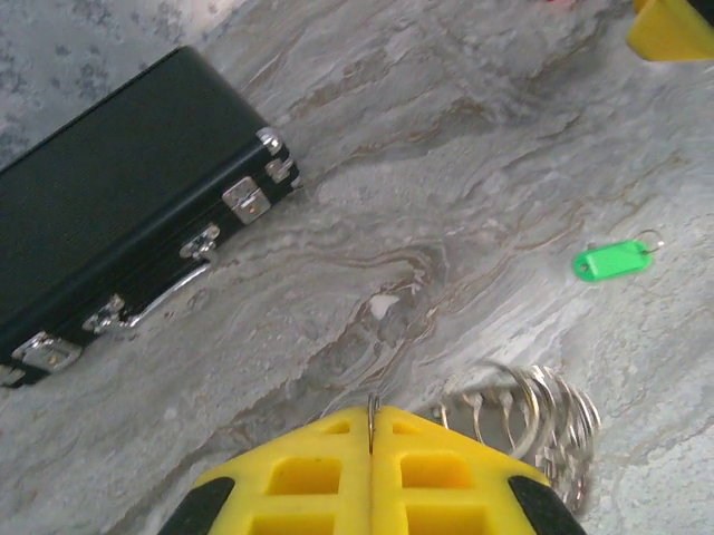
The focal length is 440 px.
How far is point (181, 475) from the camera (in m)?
0.305
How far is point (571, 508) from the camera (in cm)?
24.0
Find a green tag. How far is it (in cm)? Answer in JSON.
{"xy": [628, 256], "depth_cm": 28.9}
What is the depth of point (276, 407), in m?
0.310
